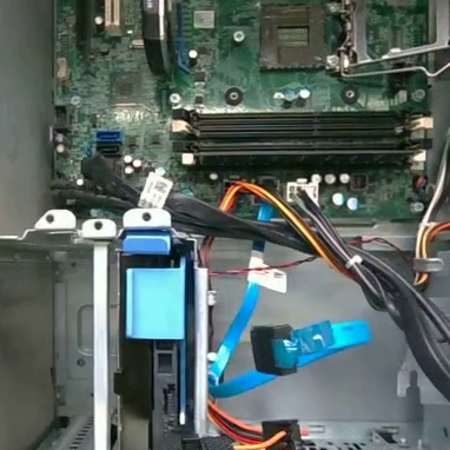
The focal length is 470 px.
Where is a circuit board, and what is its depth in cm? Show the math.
Location: (229, 70)
Edge pixels: (59, 106), (428, 106)
Size in pixels = 428 − 59 = 369 px
True size ≈ 23.8 cm
Depth = focal length × true size / size in pixels = 470 × 23.8 / 369 = 30.3 cm
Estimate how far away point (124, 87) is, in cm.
31.0
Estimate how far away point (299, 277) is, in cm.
32.5
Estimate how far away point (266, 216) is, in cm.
27.0
